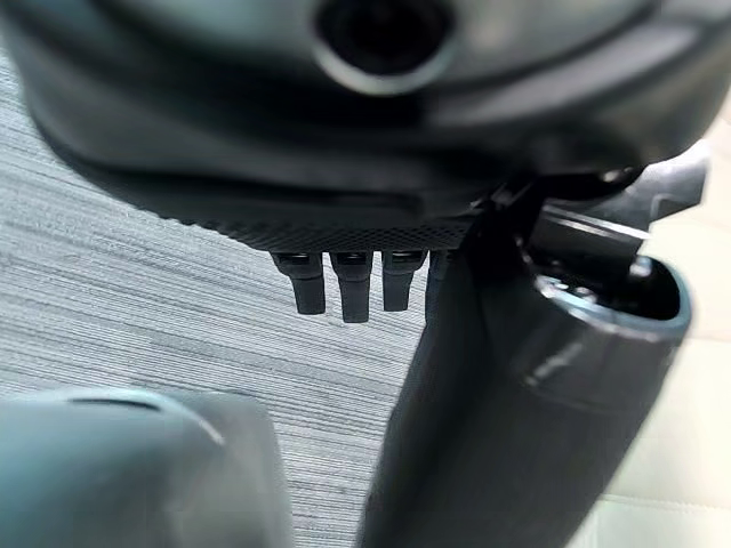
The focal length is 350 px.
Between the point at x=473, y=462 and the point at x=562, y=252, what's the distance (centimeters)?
4.3 cm.
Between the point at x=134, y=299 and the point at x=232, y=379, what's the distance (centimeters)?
19.0 cm.
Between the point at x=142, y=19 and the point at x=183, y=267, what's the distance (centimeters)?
59.6 cm.
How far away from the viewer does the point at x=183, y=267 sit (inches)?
22.0 in.
